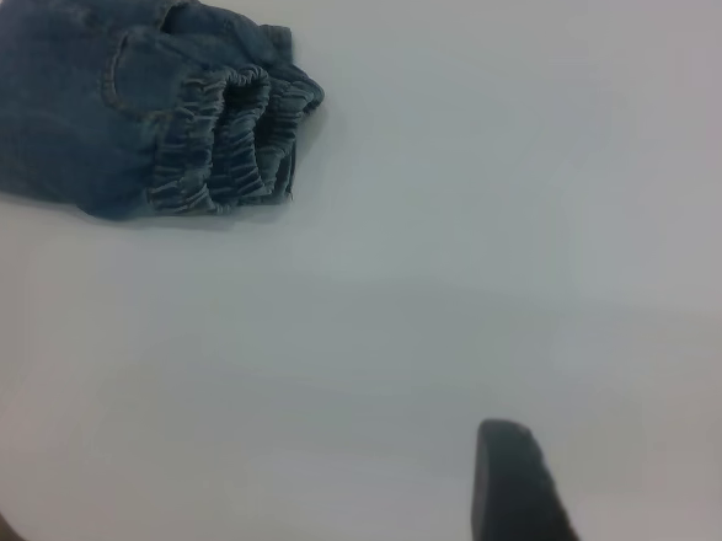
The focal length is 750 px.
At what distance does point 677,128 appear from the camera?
530 mm

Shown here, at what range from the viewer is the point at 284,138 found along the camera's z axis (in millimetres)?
526

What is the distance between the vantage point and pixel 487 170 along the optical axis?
20.38 inches

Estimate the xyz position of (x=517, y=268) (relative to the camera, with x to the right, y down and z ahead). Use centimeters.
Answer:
(9.8, -0.1, 47.4)

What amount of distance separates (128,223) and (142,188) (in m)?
0.03

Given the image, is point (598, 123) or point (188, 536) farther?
point (598, 123)

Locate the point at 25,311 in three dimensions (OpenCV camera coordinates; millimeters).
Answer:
(-211, 26, 470)

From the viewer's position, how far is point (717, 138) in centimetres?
52.4

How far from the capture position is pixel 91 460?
0.42 metres

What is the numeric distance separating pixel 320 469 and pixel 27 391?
181 millimetres

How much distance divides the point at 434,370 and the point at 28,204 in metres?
0.30

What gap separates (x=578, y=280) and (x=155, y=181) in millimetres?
286

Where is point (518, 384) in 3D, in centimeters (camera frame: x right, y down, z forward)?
(9.0, 6.5, 43.2)

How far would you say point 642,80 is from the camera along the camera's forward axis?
0.56 metres

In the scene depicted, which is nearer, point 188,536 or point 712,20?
point 188,536

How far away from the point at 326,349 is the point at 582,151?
22.9 centimetres

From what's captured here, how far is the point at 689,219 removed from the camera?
0.49 meters

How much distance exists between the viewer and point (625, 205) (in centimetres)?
49.6

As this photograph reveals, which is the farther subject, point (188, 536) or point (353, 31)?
point (353, 31)

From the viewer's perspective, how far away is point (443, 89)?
0.56 m

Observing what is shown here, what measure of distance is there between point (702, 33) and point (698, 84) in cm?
5.6
